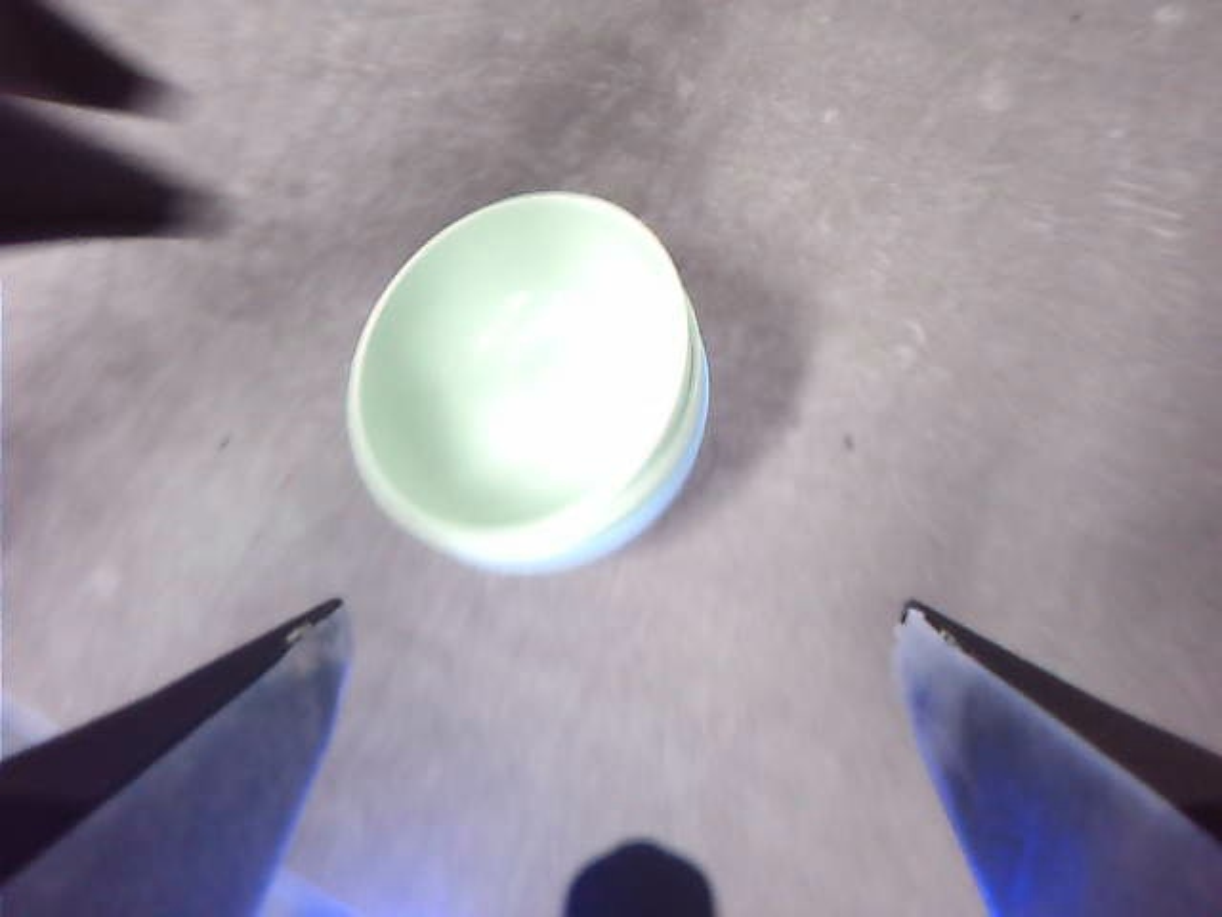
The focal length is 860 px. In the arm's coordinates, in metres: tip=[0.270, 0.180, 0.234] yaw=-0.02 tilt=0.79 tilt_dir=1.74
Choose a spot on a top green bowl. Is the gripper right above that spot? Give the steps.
Top green bowl: pixel (520, 383)
Spot straight below the gripper: (725, 743)
Gap right in the picture ≈ -0.085 m
Gap up in the picture ≈ 0.152 m
Picture right, in the arm's axes = (cos(yaw), sin(yaw)) = (cos(-0.02), sin(-0.02)) = (1.000, -0.020)
Picture up, in the arm's axes = (-sin(yaw), cos(yaw)) = (0.020, 1.000)
Move = gap right × picture right + gap up × picture up = -0.085 × (1.000, -0.020) + 0.152 × (0.020, 1.000) = (-0.082, 0.154) m
New position = tip + move = (0.270, 0.180) + (-0.082, 0.154) = (0.188, 0.334) m
Distance to move = √((-0.082)² + 0.154²) = 0.174 m
Lined up (within 0.02 m)? 0.174 ≥ 0.02, so no
